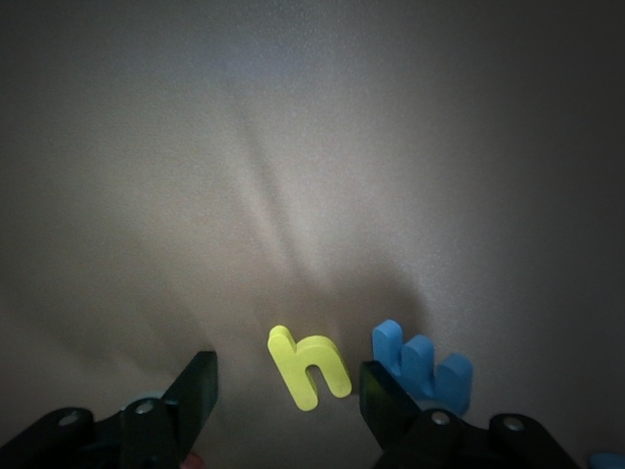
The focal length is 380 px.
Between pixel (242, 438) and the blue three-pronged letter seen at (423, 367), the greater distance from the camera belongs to pixel (242, 438).
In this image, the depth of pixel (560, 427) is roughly 6.1 inches.
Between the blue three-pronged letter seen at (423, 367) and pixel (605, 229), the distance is 3.5 inches.
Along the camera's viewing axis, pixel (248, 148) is 5.4 inches out.
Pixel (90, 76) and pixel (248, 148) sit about 2.4 inches from each other.
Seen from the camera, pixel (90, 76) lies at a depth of 5.2 inches.
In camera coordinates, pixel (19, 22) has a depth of 5.1 inches.
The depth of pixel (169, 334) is 5.8 inches.
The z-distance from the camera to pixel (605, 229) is 5.6 inches.
